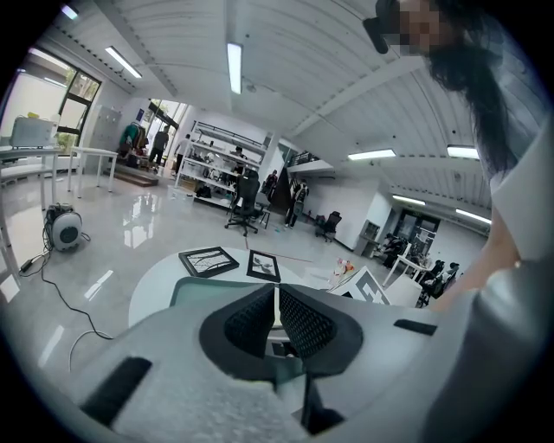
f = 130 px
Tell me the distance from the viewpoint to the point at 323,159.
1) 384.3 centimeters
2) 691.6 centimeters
1
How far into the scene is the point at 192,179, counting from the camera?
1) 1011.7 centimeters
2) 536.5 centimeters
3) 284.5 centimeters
3
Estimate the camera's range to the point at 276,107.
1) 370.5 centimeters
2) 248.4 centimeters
2
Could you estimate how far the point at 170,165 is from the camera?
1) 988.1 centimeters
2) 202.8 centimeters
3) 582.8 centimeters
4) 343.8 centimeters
4
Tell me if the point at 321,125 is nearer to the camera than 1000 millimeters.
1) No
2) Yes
1
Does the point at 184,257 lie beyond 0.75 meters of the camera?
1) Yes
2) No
2
